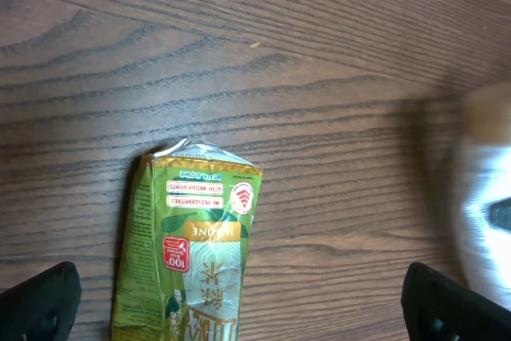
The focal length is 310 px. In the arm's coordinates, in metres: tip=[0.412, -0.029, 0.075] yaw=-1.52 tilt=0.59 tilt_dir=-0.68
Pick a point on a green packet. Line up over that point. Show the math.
Green packet: at (195, 190)
Spot straight below the gripper: (196, 248)
Error right in the image ≈ 0.000 m
Error up in the image ≈ 0.024 m
Image right, in the arm's axes = (cos(yaw), sin(yaw)) = (cos(-1.52), sin(-1.52)) = (0.051, -0.999)
Image up, in the arm's axes = (-sin(yaw), cos(yaw)) = (0.999, 0.051)
Move = error right × image right + error up × image up = 0.000 × (0.051, -0.999) + 0.024 × (0.999, 0.051) = (0.024, 0.001) m
Goal = tip + move = (0.412, -0.029) + (0.024, 0.001) = (0.436, -0.028) m
Distance to move = √(0.024² + 0.001²) = 0.024 m
Lined up before the move (within 0.02 m)? 0.024 ≥ 0.02, so no
